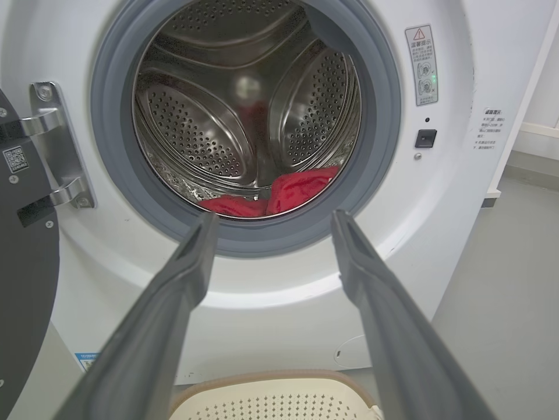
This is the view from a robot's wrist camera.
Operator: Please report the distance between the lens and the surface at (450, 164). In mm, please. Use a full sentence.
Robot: From the viewpoint of this photo, the surface at (450, 164) is 348 millimetres away.
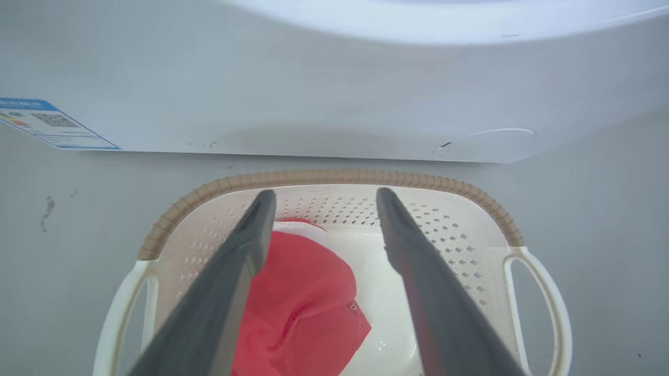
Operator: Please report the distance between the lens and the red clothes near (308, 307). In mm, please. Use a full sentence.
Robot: From the viewpoint of this photo, the red clothes near (308, 307) is 248 millimetres away.
